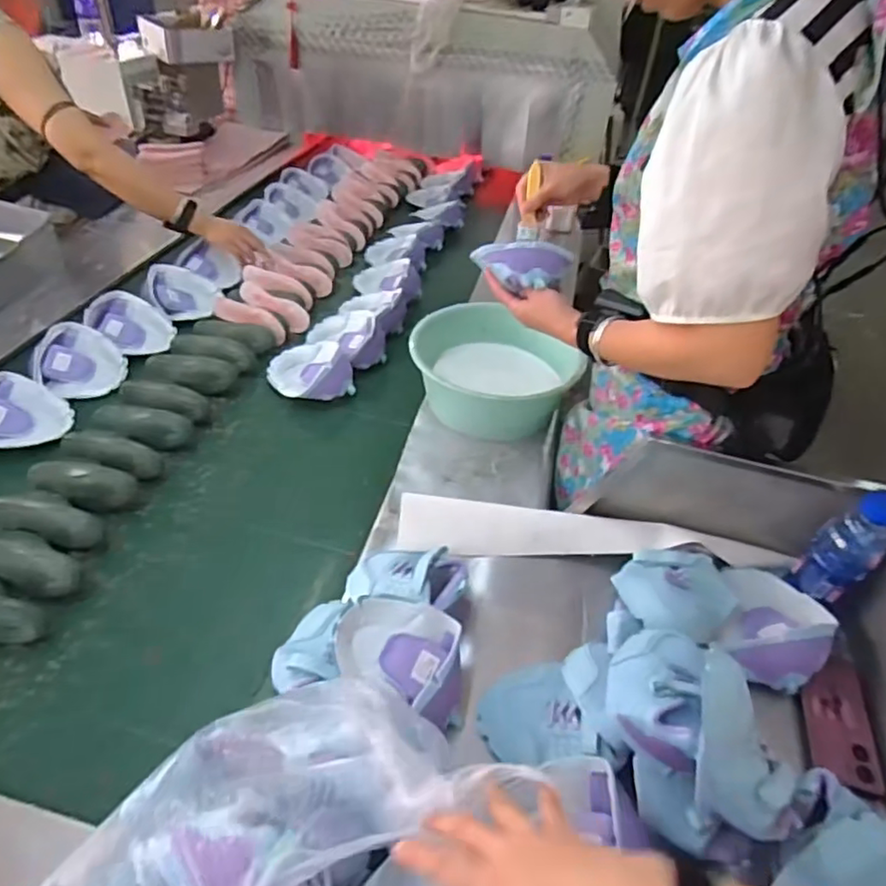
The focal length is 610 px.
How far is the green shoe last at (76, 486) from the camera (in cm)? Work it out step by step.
Edge pixels: (28, 470), (137, 499)
Physical size ≈ 17.1 cm
Size in the image = √((137 − 28)² + (499 − 470)²) = 113 px
Depth = focal length × physical size / size in the image = 610 × 17.1 / 113 = 92.3 cm
